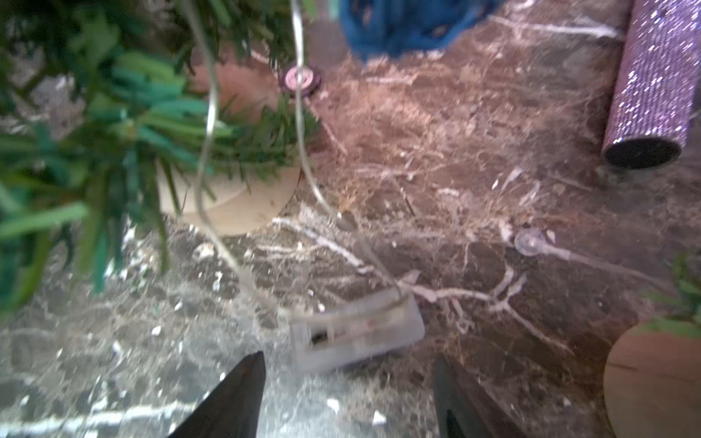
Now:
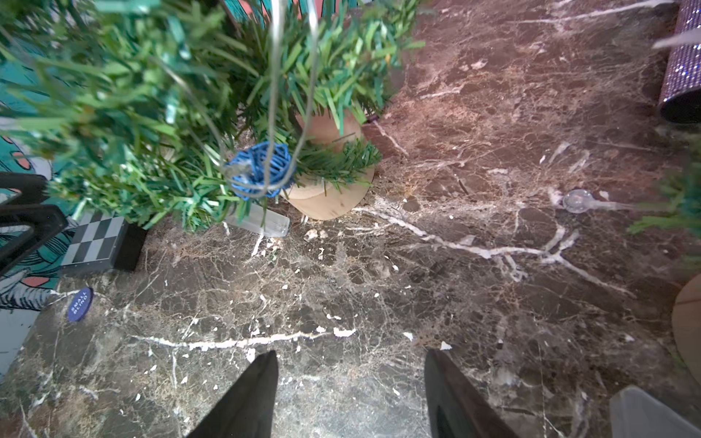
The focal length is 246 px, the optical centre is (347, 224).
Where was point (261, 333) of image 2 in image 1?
[110, 405]
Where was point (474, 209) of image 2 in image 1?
[421, 237]
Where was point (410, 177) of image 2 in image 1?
[348, 185]
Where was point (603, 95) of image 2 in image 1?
[554, 121]
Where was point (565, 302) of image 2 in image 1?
[510, 360]
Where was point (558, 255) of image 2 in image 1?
[505, 303]
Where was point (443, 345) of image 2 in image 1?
[375, 417]
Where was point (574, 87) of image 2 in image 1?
[529, 106]
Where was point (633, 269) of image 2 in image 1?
[573, 323]
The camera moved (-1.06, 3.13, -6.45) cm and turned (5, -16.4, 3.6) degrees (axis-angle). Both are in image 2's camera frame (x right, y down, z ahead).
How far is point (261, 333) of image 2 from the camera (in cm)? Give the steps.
In image 1: (110, 405)
Lens distortion: small, but non-square pixels can throw off triangulation
Estimated depth ≈ 25.3 cm
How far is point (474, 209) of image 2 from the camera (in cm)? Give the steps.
In image 1: (421, 237)
Lens distortion: small
With the camera's turn undone = (421, 237) rotated by (-5, 16.4, -3.6) degrees = (510, 254)
Parallax in y = 254 - 209 = 45 px
Pixels from centre = 254 - 224 = 30 px
Depth = (focal length × move down - pixels from centre × move ahead) / parallax = (246 × 3.13 - 30 × (-6.45)) / 45 = (769.98 - (-193.5)) / 45 = 963.48 / 45 = 21.4 cm
